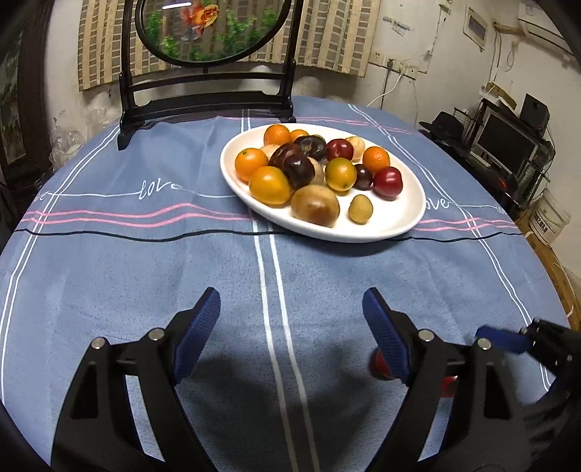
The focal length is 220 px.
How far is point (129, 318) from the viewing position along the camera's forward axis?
4.91 inches

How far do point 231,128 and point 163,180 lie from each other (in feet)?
0.676

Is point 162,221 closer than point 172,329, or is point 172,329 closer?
point 172,329

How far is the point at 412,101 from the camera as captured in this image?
1030 millimetres

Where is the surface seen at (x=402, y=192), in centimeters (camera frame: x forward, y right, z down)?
(26.7, 14.8, -5.0)

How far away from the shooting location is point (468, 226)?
25.5 centimetres

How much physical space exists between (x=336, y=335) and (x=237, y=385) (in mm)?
77

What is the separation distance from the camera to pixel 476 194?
1.098 ft

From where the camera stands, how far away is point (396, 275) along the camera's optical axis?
0.189 meters

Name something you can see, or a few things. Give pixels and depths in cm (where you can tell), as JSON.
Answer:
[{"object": "monitor", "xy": [508, 142]}, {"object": "round table", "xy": [145, 272], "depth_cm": 15.5}, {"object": "red fruit", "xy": [380, 365]}, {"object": "white oval plate", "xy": [392, 225]}]

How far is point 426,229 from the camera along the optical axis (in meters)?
0.242

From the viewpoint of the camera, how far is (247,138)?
0.937 ft

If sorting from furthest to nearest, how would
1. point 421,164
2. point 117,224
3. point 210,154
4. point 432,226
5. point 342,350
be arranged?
point 421,164 > point 210,154 > point 432,226 > point 117,224 > point 342,350

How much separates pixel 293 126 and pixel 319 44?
2.497 feet

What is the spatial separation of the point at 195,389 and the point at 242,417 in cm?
3.4

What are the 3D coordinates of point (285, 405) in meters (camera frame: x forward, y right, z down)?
(0.106, -0.003, 0.108)

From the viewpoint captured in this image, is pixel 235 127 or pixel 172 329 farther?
pixel 235 127

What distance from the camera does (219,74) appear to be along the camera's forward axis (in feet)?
1.117
